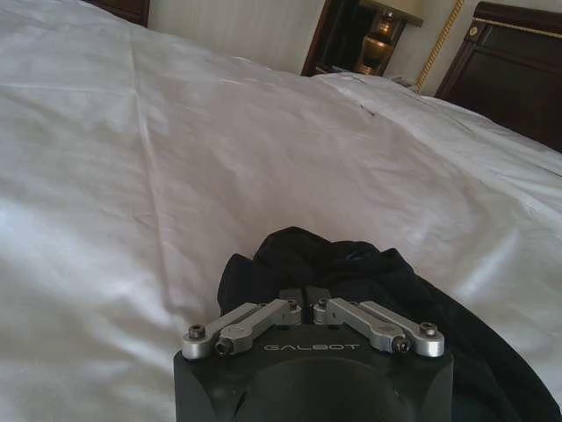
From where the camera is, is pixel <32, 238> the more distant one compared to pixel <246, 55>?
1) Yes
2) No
2
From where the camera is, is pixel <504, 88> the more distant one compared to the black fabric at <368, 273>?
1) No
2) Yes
2
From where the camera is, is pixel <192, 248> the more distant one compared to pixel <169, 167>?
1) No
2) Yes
1
